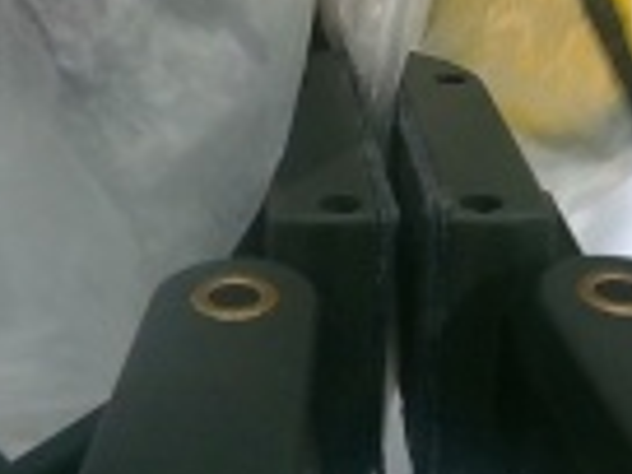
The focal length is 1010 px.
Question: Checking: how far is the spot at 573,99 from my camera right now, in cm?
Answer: The spot at 573,99 sits 14.1 cm from the camera.

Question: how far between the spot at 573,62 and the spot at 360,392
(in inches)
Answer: A straight line from the spot at 573,62 to the spot at 360,392 would be 2.9 in long.

